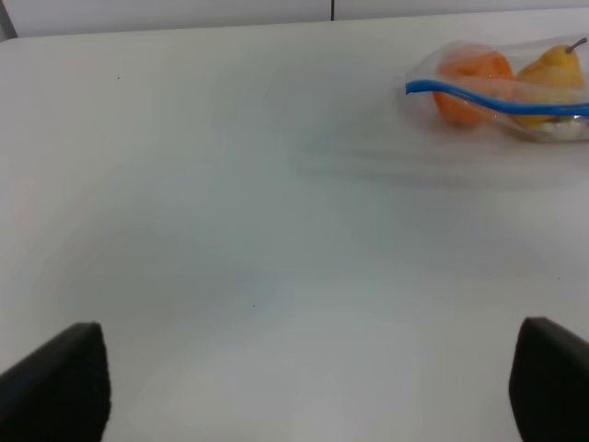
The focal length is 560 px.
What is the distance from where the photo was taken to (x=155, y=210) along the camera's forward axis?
1.318ft

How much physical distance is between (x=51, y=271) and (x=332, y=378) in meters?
0.195

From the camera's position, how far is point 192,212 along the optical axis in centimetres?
39.9

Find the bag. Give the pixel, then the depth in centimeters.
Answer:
[502,87], 43.7 centimeters

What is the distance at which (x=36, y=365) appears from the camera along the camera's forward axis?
0.318 ft

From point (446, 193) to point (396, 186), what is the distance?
1.43 inches

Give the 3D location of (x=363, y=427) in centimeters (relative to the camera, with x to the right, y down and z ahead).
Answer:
(3.2, 10.1, 28.0)

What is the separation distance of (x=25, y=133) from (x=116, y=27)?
0.215 m

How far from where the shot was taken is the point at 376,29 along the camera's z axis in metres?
0.584

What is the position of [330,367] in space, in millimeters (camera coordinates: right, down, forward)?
(17, 78, 305)

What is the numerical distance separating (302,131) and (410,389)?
0.244 m

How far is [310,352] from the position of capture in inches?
12.33

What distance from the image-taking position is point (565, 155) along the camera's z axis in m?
0.430

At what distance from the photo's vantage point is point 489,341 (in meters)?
0.314

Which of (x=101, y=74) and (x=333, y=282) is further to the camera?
(x=101, y=74)

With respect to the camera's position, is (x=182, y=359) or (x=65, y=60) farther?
(x=65, y=60)

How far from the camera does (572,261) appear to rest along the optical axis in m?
0.354
